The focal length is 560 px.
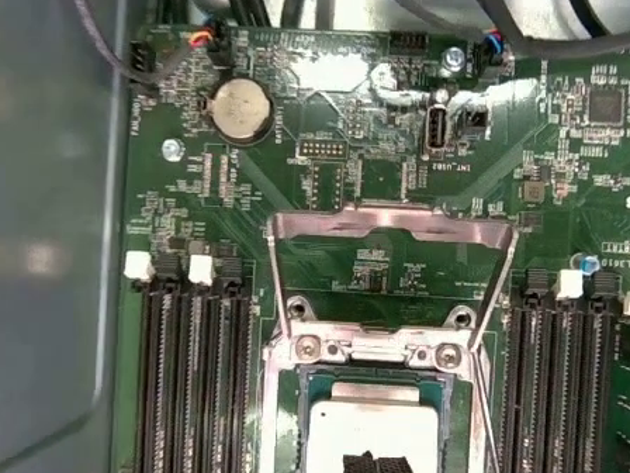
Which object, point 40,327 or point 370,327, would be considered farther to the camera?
point 370,327

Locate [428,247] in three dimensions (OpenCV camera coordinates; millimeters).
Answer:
(39, 4, 187)

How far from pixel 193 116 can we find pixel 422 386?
121mm

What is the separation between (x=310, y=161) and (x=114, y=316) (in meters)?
0.085

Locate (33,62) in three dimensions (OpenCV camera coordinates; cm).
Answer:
(-7.2, -4.5, 14.8)

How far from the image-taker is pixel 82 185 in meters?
0.175

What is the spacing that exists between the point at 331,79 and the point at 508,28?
0.196ft

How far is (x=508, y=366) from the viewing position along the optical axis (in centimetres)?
18.1

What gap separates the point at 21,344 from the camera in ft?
0.482

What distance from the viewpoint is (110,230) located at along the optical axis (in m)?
0.192

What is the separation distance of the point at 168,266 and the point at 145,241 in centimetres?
2.4

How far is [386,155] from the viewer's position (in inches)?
7.49

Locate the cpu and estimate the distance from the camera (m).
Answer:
(371,428), 0.174 m

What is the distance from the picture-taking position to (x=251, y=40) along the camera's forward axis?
0.644ft

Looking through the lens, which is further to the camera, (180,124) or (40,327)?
(180,124)

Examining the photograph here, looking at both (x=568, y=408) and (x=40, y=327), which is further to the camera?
(x=568, y=408)

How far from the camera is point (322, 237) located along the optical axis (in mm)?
190

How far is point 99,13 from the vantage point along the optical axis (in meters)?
0.180

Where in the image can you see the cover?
(386,213)
